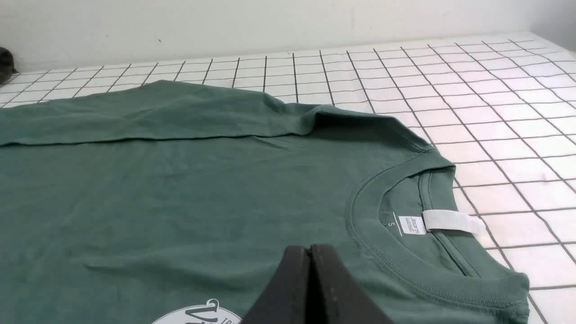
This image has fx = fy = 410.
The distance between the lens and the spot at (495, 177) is 37.9 centimeters.
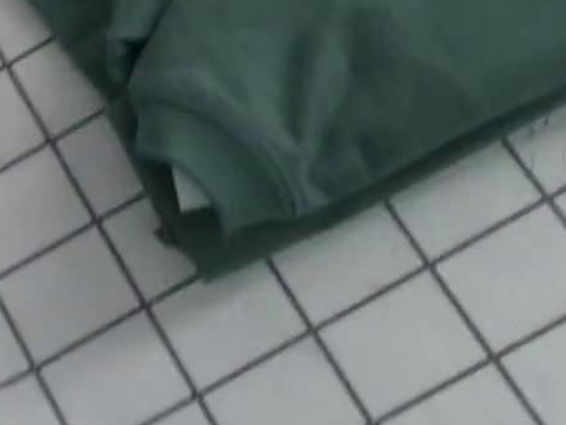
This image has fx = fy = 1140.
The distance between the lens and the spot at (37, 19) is 45.4 centimeters.
